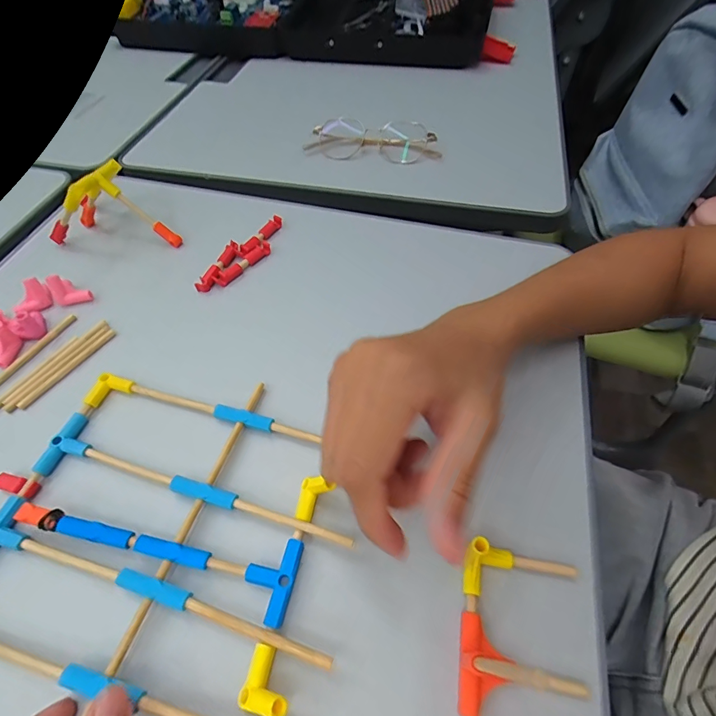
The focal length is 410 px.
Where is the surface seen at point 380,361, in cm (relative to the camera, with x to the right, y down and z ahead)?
(0.9, 0.1, 16.7)

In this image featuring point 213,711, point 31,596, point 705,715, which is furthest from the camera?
point 705,715

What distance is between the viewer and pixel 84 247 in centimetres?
38.2

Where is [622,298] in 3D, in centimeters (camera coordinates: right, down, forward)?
(17.8, -4.0, 27.7)

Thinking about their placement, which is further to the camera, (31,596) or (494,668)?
(31,596)

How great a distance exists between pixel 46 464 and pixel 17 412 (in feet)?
0.186

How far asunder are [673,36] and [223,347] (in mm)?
672

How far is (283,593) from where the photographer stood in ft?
0.695

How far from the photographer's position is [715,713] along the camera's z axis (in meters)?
0.262

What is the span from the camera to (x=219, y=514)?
0.797 ft

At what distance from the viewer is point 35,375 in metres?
0.295

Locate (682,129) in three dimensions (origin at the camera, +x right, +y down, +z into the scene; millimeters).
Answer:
(419, -294, 531)

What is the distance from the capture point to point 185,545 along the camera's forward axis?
22.4 cm

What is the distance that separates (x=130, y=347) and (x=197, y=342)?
0.159 feet

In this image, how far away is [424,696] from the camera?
197 millimetres

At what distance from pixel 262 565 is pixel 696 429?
41.55 inches

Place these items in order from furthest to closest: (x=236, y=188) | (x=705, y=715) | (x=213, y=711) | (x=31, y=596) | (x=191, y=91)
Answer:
(x=191, y=91), (x=236, y=188), (x=705, y=715), (x=31, y=596), (x=213, y=711)

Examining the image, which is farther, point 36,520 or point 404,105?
point 404,105

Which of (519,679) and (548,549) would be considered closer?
(519,679)

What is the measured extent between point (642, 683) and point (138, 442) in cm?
40.5

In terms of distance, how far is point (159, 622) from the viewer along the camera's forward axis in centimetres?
21.8

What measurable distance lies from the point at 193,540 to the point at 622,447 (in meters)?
0.897

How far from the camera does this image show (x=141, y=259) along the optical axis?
36.9 centimetres
